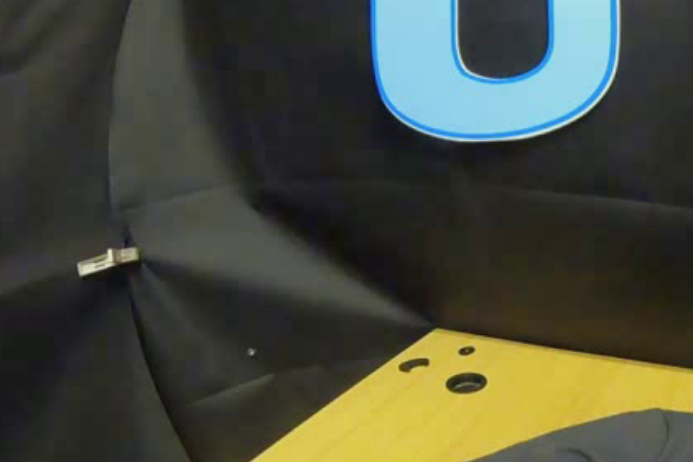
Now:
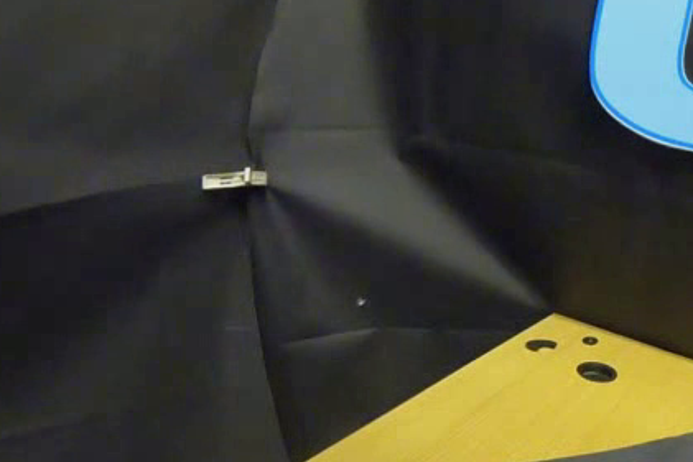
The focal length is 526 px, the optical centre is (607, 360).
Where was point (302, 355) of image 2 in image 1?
[208, 411]
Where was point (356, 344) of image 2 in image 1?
[257, 392]
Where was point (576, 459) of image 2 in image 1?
out of view
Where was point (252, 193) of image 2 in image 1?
[128, 269]
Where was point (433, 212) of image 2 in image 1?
[293, 253]
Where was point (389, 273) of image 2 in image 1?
[266, 319]
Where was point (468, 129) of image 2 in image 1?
[301, 166]
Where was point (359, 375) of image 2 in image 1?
[265, 421]
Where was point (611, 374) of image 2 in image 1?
[482, 382]
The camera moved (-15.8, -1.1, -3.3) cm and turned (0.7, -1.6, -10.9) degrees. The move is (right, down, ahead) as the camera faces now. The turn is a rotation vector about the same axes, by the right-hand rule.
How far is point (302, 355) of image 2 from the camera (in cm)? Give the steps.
Same point in image 1: (208, 411)
Lens distortion: too large to triangulate
Depth ≈ 72.1 cm
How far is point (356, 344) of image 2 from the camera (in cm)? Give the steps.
Same point in image 1: (257, 392)
Lens distortion: too large to triangulate
Depth ≈ 77.0 cm
